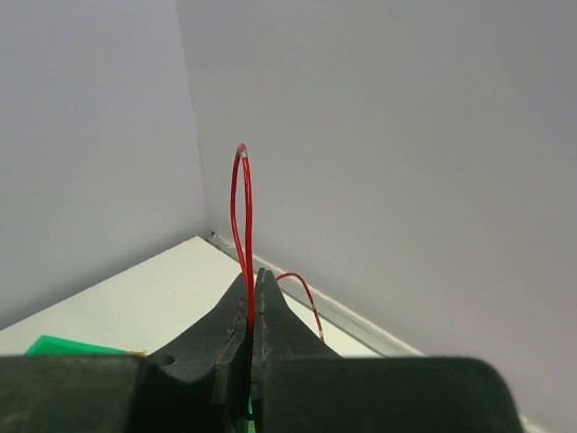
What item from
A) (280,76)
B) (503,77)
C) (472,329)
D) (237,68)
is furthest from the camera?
(237,68)

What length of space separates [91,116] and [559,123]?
591 millimetres

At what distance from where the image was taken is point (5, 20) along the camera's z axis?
20.00 inches

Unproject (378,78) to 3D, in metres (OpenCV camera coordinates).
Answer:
(0.097, -0.150, 0.464)

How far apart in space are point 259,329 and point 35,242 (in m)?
0.660

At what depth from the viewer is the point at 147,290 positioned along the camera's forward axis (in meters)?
0.691

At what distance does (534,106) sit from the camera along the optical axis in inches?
14.43

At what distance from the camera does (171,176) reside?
766 millimetres

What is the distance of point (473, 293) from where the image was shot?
484mm

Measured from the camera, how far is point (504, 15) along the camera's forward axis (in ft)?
1.168

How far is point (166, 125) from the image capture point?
0.721 metres

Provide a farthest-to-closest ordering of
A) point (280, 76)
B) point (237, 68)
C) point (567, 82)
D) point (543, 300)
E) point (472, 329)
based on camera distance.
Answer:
point (237, 68) → point (280, 76) → point (472, 329) → point (543, 300) → point (567, 82)

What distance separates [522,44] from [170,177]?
0.583 meters

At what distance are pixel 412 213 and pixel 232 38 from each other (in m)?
0.353

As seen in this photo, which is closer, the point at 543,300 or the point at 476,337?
the point at 543,300

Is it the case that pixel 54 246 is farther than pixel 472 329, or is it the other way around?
pixel 54 246

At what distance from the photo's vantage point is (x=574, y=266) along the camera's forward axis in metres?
0.394

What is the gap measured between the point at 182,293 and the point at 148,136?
0.884 feet

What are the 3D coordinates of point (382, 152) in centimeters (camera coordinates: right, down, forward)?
(11.0, -7.5, 49.9)

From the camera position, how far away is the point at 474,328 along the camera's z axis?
1.646ft

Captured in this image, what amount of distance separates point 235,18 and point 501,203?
0.418 meters

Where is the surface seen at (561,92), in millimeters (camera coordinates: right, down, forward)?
(221, -101, 349)

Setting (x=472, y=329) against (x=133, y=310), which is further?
(x=133, y=310)
